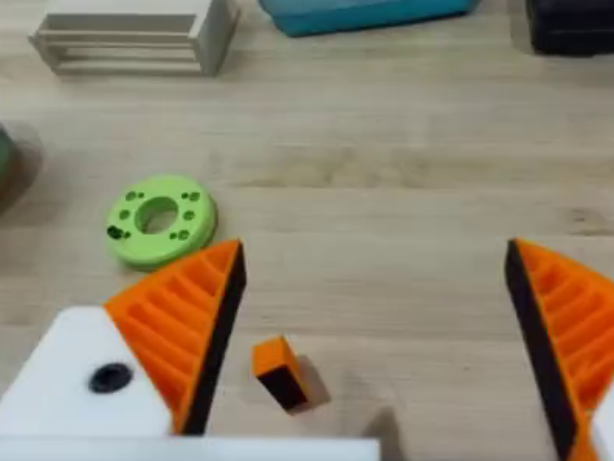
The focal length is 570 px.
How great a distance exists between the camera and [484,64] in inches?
21.74

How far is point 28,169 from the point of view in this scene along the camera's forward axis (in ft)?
1.895

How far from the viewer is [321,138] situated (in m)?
0.537

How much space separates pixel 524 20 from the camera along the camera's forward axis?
0.575 meters

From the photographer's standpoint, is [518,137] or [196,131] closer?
[518,137]

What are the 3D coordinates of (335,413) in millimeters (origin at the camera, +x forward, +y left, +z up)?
(403, -21, -129)

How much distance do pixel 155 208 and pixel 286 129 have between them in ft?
0.463

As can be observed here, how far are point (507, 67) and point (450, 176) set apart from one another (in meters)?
0.146

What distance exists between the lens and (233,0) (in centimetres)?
63.8

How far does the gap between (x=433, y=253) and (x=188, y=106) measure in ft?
0.978

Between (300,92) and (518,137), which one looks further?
(300,92)

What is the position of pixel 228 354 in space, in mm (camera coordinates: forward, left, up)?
(441, 58, -94)

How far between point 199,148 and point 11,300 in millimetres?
204

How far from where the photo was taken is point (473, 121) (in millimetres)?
516

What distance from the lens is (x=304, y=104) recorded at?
1.852 ft

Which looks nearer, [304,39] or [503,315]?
[503,315]

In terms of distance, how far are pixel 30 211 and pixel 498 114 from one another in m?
0.442

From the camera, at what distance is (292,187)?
51.3cm

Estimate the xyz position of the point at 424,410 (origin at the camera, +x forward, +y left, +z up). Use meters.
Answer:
(0.392, -0.082, -0.126)

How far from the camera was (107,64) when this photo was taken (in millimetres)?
629

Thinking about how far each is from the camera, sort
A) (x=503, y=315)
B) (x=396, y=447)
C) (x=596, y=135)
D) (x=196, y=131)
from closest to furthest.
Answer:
(x=396, y=447) → (x=503, y=315) → (x=596, y=135) → (x=196, y=131)

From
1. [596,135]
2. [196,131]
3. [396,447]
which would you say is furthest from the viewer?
[196,131]

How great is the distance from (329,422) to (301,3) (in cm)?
41.7
